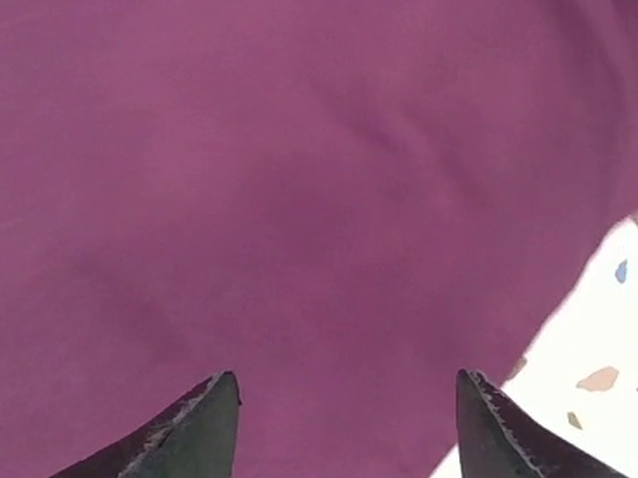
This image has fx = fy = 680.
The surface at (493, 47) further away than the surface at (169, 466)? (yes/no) yes
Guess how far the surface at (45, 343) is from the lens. 240 mm
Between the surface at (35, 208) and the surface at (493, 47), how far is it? 165 mm
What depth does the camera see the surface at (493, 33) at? 233 mm
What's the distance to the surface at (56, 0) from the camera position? 226 mm
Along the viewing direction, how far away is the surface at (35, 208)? 235 mm
